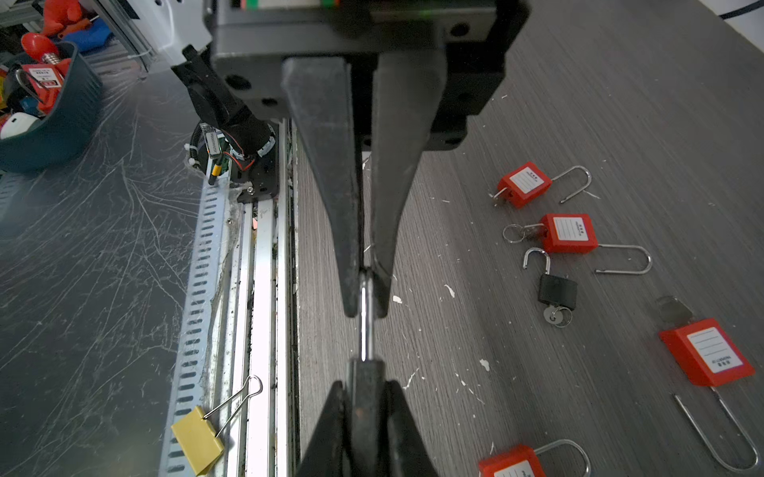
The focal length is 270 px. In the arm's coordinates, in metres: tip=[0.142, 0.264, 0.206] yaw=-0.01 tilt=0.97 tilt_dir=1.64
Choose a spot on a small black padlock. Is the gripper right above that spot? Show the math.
Small black padlock: at (556, 291)
Going straight down, the gripper lands at: (361, 393)
Offset right in the image ~ 0.182 m
Offset up in the image ~ 0.088 m
Image right, in the arm's axes = (cos(yaw), sin(yaw)) = (cos(-0.01), sin(-0.01)) = (1.000, -0.010)
Image up, in the arm's axes = (-sin(yaw), cos(yaw)) = (0.010, 1.000)
Move = offset right * image right + offset up * image up = 0.182 * (1.000, -0.010) + 0.088 * (0.010, 1.000) = (0.183, 0.086) m
Goal = tip + move = (0.142, 0.264) + (0.183, 0.086) = (0.325, 0.350) m
Distance to move = sqrt(0.183**2 + 0.086**2) = 0.202 m
Lined up (within 0.02 m)? 0.202 >= 0.02, so no
